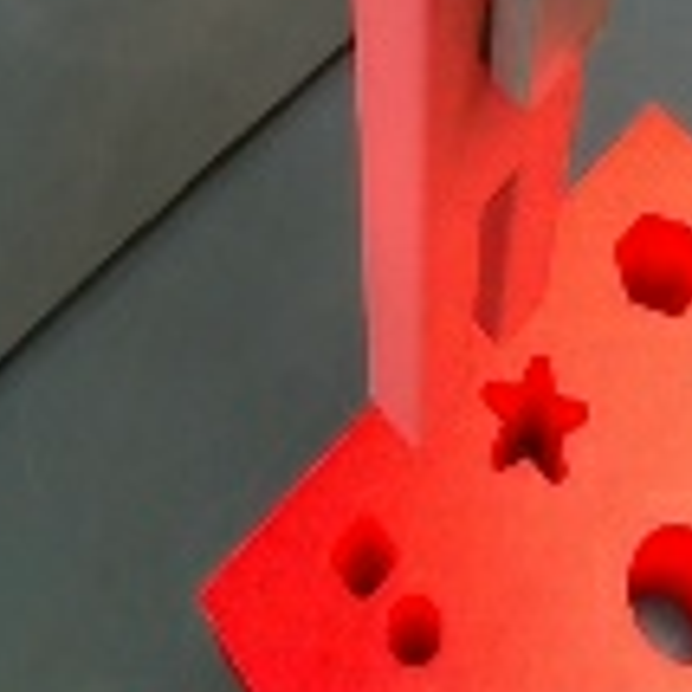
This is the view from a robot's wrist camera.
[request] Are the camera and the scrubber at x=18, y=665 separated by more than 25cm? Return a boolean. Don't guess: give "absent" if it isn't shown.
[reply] absent
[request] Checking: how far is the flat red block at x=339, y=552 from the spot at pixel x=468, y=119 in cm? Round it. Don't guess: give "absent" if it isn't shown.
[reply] 22cm
